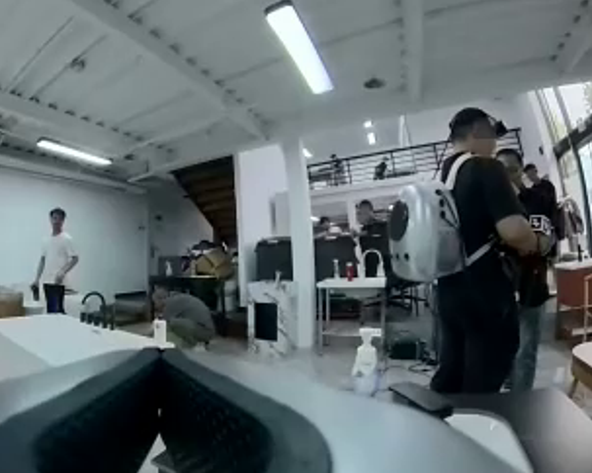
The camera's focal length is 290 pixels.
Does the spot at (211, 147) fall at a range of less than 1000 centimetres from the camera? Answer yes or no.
Yes
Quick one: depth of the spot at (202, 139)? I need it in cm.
402.7 centimetres
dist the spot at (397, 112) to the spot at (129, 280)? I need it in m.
5.054 metres
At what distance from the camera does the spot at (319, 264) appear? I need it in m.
3.820 metres
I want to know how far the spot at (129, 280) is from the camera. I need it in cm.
491.1 centimetres
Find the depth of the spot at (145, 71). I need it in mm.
2212 millimetres
